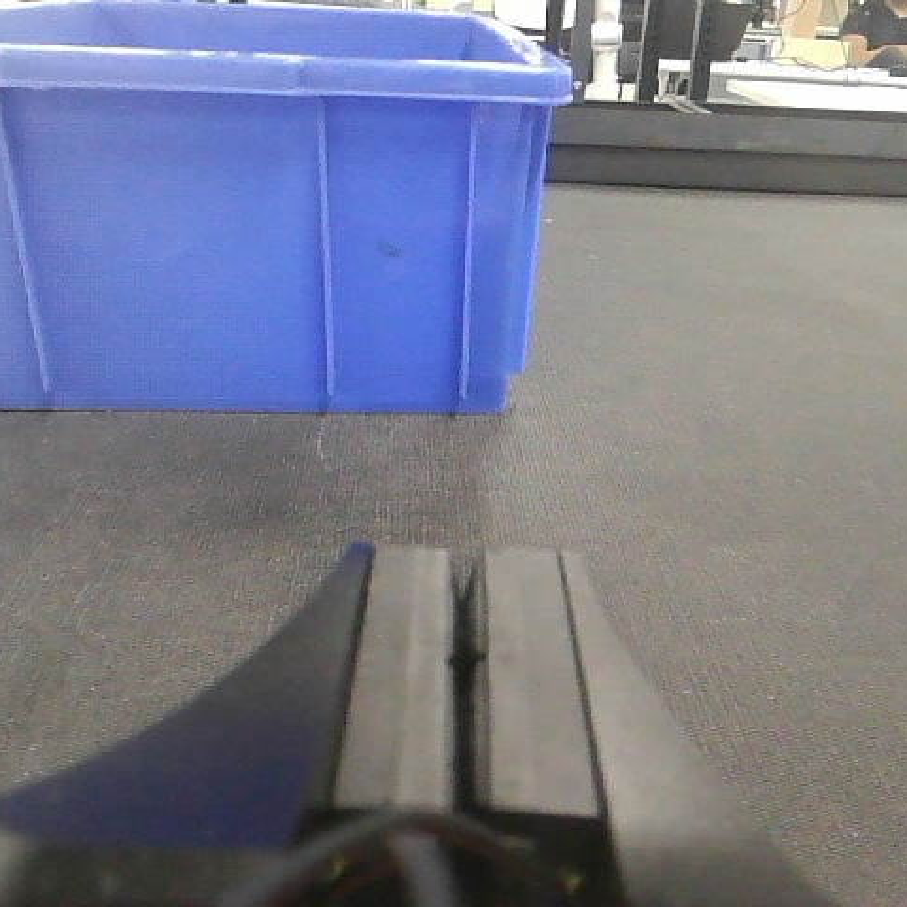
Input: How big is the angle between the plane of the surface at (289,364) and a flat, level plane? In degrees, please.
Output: 84
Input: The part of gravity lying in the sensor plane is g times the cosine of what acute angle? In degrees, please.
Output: 28
